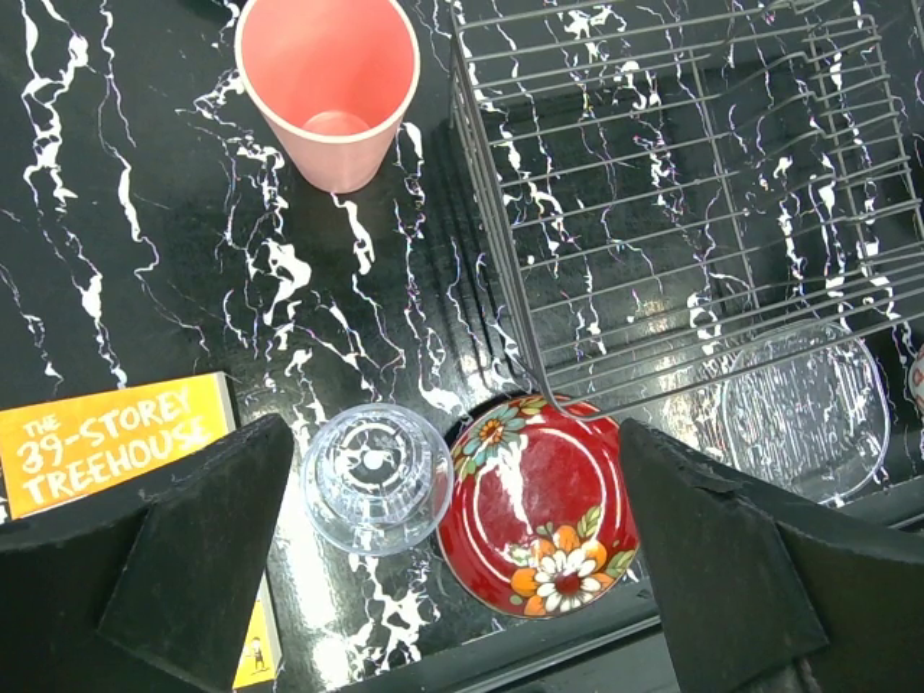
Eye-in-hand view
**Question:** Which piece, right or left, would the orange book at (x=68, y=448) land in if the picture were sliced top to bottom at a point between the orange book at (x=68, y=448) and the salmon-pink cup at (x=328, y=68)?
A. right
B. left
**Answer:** B. left

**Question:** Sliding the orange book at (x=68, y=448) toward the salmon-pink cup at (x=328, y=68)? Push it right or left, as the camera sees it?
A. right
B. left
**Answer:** A. right

